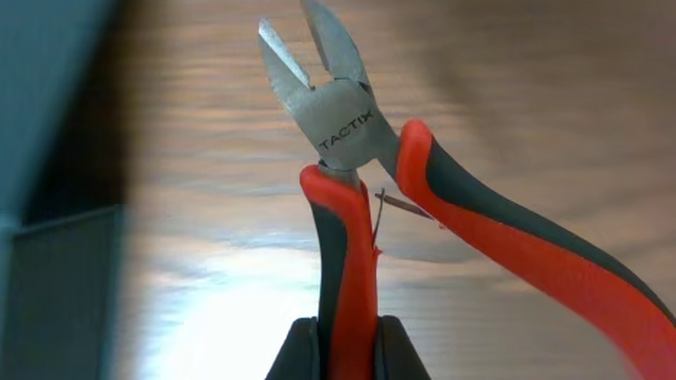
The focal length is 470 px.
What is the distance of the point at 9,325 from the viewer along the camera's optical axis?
0.546ft

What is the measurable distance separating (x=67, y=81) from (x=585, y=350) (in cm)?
25.5

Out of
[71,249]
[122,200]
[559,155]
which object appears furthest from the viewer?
[122,200]

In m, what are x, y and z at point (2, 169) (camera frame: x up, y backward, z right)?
(0.007, -0.161, -0.115)

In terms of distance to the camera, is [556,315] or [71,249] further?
[556,315]

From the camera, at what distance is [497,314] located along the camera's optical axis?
0.227m

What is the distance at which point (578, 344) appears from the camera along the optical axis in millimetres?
225

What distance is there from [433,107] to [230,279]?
13.0cm

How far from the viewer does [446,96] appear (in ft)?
0.713

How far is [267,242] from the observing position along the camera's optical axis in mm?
233

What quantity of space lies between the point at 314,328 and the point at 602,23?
200mm

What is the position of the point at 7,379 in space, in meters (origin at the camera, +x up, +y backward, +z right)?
(-0.069, -0.171, -0.120)

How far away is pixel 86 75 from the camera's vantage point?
0.231m

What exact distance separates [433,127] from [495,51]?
4.5 cm

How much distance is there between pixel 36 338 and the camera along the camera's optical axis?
0.598ft

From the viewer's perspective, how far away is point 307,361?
7.5 centimetres

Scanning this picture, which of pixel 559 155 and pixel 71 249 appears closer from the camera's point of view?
pixel 71 249

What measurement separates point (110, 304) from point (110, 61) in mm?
120

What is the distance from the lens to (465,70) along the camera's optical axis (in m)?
0.215

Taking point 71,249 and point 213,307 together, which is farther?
point 213,307

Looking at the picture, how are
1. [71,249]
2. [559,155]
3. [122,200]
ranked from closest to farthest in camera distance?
1. [71,249]
2. [559,155]
3. [122,200]

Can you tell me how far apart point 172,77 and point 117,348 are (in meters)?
0.144

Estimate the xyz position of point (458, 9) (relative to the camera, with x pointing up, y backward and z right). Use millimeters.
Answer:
(83, -213, 55)
